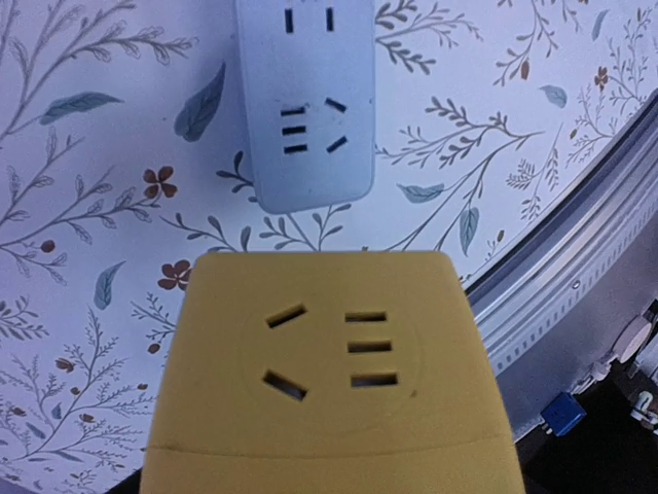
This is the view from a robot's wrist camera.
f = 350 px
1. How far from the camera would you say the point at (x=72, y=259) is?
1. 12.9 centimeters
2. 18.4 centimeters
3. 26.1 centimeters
1
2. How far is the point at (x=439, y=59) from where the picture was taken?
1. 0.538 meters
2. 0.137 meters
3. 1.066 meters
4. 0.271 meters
2
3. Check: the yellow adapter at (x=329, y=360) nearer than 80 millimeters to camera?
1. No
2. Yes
2
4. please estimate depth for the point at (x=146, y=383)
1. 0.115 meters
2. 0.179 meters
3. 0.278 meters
2
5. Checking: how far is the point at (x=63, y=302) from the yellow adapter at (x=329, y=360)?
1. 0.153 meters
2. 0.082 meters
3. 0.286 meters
1
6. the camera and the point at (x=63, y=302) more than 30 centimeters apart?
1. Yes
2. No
2
